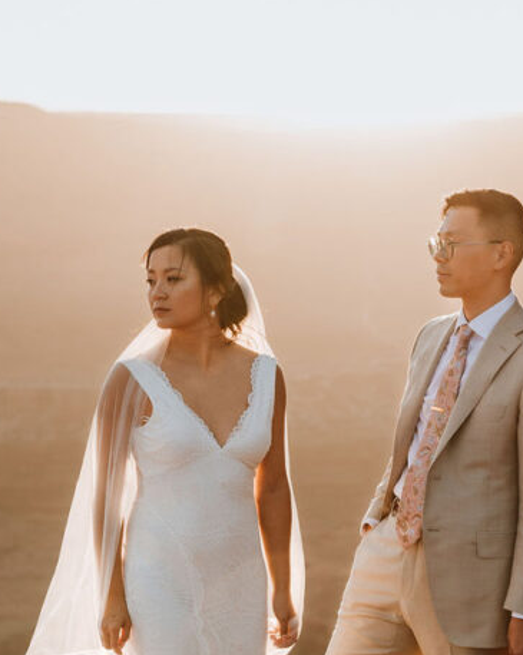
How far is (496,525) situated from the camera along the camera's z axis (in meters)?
3.95

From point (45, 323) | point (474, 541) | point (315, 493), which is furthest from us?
point (45, 323)

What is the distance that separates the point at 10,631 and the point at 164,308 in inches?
1912

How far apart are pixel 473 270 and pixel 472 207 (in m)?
0.16

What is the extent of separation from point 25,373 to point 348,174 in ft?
67.1

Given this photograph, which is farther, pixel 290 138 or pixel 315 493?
pixel 290 138

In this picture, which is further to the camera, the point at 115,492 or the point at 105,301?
the point at 105,301

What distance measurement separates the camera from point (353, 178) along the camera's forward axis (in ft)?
257

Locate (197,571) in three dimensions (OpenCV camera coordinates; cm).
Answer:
(-17, 64, 400)

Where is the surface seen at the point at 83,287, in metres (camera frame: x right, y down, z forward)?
(-8.96, -2.03, 76.57)

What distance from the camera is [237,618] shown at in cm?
404

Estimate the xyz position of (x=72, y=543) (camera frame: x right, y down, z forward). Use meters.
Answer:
(-0.53, 0.61, 4.23)

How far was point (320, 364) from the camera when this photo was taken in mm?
68789

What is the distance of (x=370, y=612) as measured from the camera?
4182 millimetres

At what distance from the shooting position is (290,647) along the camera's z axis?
4.32 m

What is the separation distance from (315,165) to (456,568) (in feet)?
245

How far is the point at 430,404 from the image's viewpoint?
13.5 ft

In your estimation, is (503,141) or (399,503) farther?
(503,141)

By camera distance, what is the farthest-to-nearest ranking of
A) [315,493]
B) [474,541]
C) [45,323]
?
[45,323] → [315,493] → [474,541]

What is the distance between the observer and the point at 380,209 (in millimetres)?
78301

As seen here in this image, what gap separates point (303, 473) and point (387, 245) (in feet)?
73.7

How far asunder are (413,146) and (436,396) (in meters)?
72.4

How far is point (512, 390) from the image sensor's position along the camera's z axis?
3928 millimetres
